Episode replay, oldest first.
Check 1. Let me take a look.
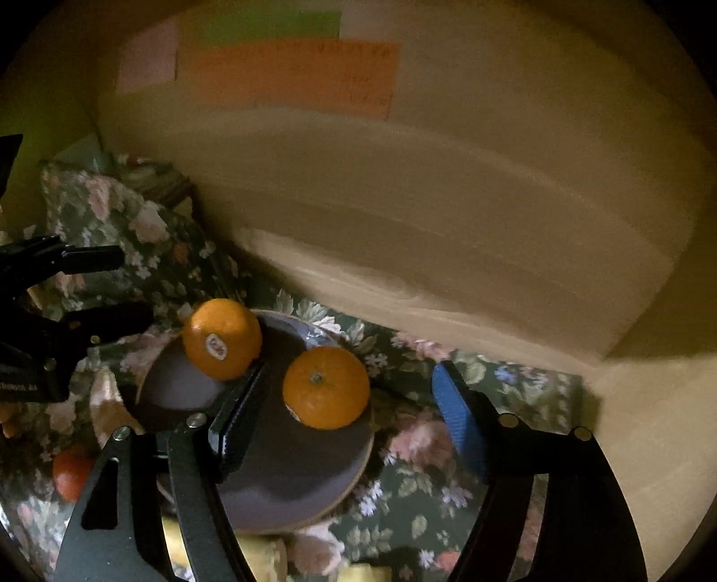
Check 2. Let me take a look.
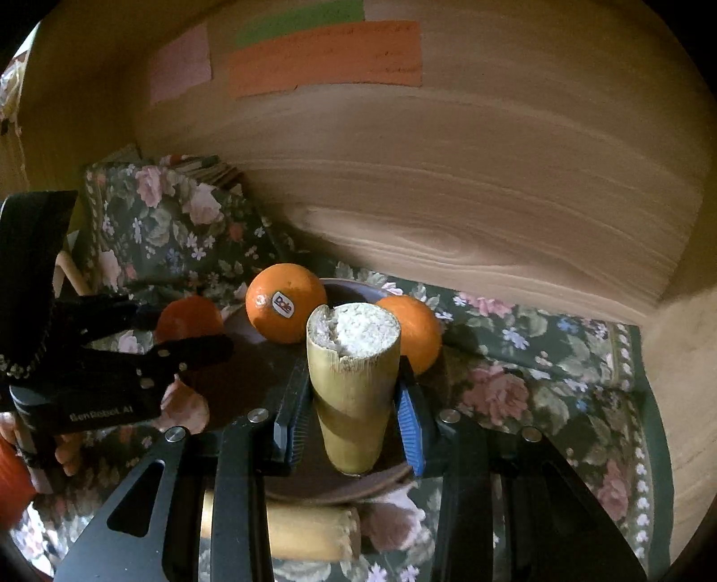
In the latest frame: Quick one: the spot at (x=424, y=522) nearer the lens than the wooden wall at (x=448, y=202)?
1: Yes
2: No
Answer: 1
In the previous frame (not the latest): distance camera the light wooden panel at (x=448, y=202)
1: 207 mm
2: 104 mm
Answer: 1
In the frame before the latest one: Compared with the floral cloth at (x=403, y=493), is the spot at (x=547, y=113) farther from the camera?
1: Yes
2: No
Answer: 2
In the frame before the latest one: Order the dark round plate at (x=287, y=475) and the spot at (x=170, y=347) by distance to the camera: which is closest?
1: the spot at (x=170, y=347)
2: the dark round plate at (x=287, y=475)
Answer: 2
